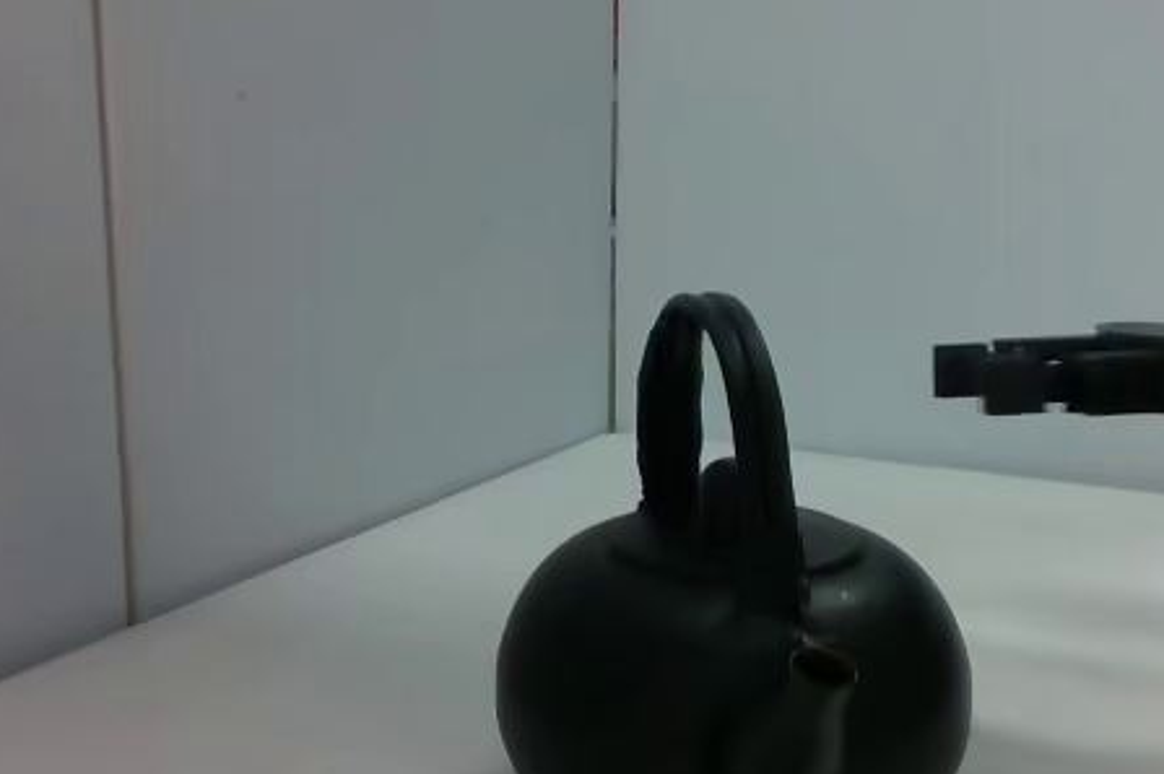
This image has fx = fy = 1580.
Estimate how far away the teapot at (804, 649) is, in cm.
41.3
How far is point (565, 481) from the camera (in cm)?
86.4
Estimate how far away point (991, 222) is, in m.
0.855
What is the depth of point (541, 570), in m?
0.442
